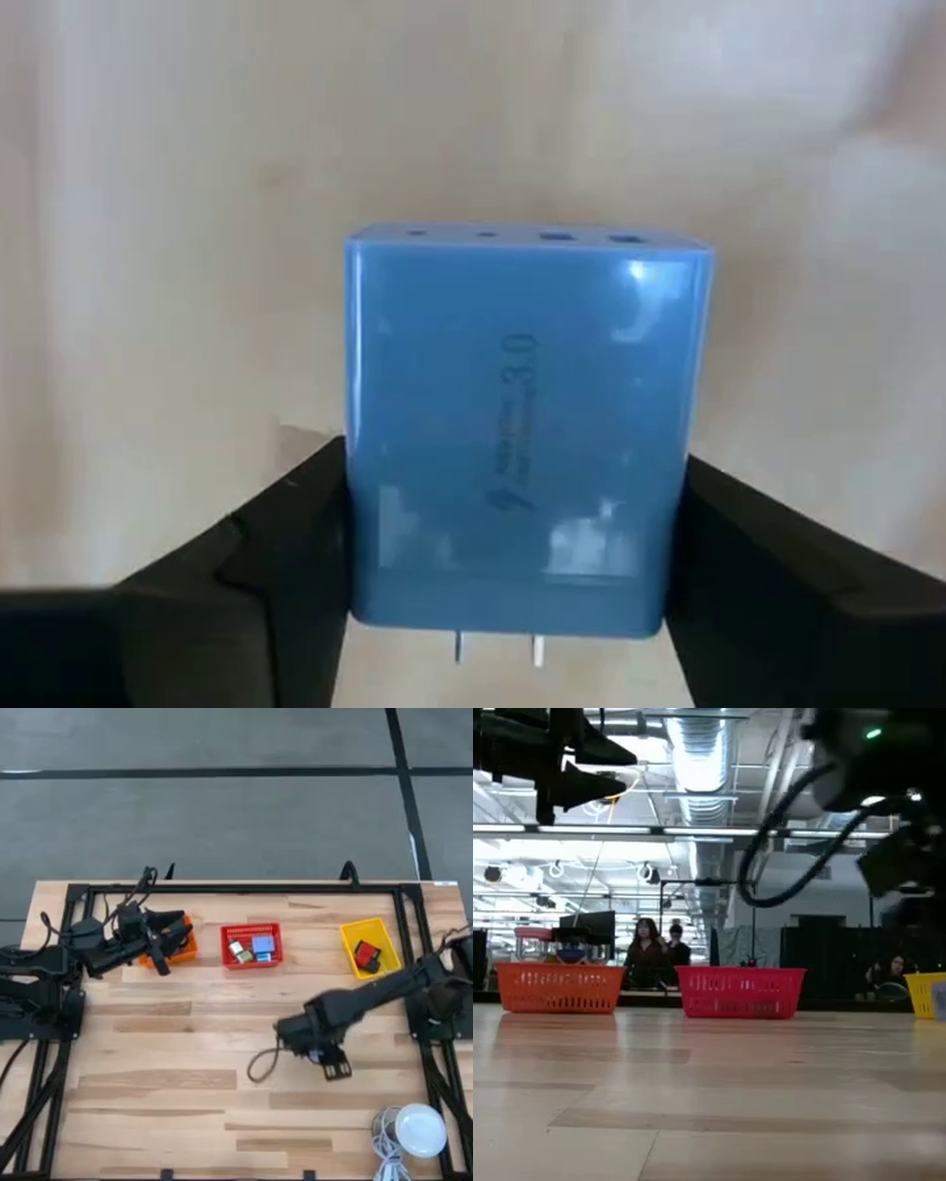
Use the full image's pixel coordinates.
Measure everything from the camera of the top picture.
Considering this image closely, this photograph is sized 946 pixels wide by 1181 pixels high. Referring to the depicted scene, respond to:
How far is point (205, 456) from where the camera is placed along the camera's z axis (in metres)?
0.142

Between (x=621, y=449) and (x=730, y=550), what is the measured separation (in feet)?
0.055

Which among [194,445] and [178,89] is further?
[194,445]

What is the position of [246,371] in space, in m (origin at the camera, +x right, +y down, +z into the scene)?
(-0.047, 0.004, 0.131)

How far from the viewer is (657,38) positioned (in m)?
0.100

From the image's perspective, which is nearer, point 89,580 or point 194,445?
point 194,445

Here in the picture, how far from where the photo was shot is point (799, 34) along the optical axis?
99 millimetres

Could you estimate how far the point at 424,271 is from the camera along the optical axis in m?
0.077

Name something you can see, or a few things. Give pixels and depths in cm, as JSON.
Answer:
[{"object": "blue block", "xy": [521, 433], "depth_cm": 8.2}]

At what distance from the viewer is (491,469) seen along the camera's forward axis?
0.083 meters

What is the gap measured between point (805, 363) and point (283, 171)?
0.102m

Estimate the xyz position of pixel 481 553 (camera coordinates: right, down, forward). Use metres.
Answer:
(0.001, 0.027, 0.086)

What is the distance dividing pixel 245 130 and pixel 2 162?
0.165 feet

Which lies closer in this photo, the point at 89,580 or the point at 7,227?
the point at 7,227

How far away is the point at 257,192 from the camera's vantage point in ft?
0.378

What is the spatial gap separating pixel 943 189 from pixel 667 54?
5.0 cm

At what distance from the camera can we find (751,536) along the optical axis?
0.237 feet

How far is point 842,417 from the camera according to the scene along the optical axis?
125mm
